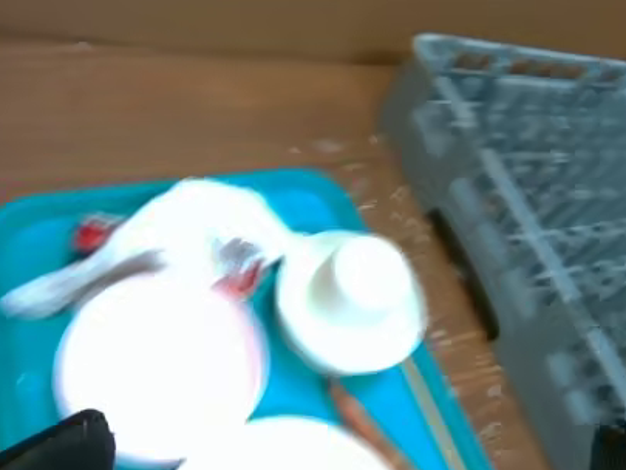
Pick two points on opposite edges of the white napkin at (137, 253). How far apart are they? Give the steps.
Actual size ~ 19.4 cm
Edges: (0, 303), (267, 207)
Size in the image = sqrt((267 - 0)**2 + (303 - 207)**2) = 284 px
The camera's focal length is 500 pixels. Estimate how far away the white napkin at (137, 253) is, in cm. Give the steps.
Distance from the camera = focal length * actual size / size in the image = 500 * 19.4 / 284 = 34.2 cm
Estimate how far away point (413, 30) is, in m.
0.631
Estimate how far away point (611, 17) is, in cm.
78.5
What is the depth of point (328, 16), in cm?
55.6
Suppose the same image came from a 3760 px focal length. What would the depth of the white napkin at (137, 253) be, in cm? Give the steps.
Distance from the camera = focal length * actual size / size in the image = 3760 * 19.4 / 284 = 256.8 cm
